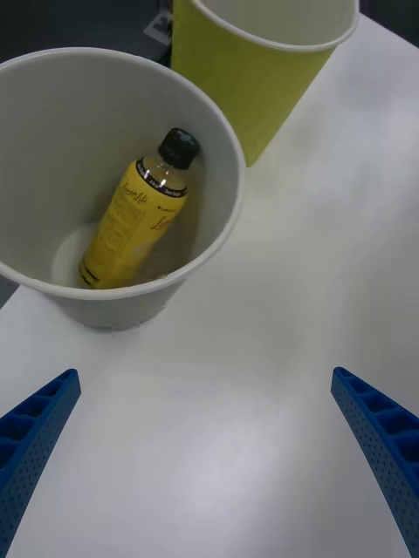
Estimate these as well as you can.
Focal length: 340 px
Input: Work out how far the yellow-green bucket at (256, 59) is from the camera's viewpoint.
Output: 33.3cm
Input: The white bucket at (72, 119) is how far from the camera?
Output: 30.9cm
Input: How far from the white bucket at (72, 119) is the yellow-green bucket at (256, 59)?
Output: 18.5cm
